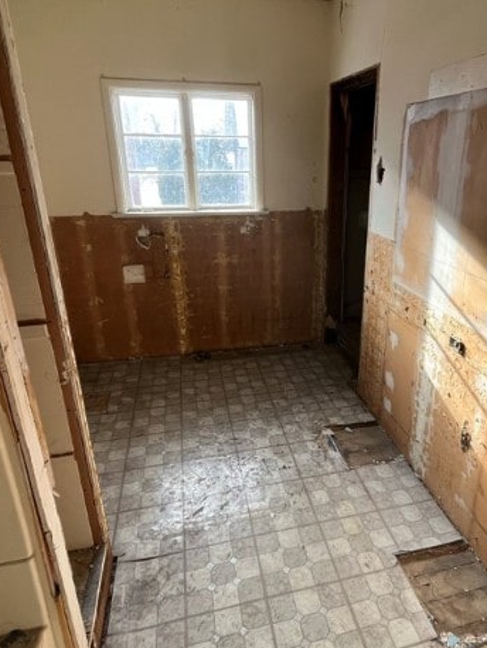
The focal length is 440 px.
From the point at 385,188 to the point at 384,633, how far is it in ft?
7.56

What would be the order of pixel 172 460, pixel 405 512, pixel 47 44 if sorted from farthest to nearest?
pixel 47 44, pixel 172 460, pixel 405 512

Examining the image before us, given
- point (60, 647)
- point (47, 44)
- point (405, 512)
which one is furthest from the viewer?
point (47, 44)

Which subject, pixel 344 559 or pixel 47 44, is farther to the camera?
pixel 47 44

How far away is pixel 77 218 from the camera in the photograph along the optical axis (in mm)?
3723

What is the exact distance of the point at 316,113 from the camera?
366cm

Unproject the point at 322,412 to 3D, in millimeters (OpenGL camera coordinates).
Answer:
(594, -645, -3136)

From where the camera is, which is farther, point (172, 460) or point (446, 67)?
point (172, 460)

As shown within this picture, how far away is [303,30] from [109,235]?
229cm

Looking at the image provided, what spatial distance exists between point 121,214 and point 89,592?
107 inches

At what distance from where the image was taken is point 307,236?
397 centimetres

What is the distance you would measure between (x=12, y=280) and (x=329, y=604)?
1.78 metres

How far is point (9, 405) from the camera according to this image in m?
1.13

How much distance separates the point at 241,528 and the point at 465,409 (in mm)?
1257

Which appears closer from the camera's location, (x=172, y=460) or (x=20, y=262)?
(x=20, y=262)

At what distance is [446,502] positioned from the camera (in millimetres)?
2179

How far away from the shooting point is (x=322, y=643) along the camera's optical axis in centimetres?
168

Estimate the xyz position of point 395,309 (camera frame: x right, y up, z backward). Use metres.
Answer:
(0.97, 0.09, -2.62)

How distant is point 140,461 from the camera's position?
2.78 m

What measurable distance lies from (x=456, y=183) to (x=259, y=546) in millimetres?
1950

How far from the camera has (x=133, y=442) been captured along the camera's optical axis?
2.97 m

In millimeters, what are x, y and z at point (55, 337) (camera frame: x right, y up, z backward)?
(-685, -49, -1754)

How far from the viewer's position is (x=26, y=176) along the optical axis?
154cm
